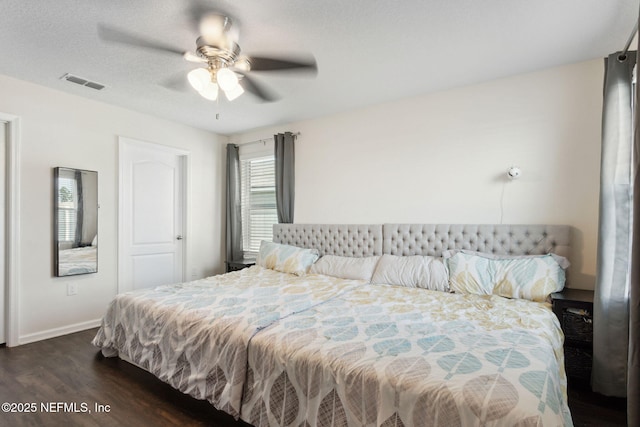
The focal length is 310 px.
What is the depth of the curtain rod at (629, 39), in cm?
215.1
